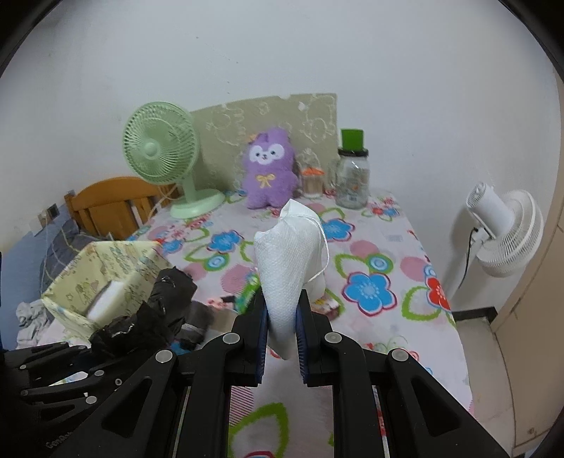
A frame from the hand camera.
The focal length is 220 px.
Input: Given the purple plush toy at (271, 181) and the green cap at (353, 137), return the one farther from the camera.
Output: the purple plush toy
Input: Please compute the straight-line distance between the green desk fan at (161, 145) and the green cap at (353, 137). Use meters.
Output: 0.423 meters
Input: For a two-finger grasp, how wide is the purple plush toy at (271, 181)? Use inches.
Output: 4.7 inches
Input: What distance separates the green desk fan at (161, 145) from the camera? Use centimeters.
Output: 39.9 centimeters
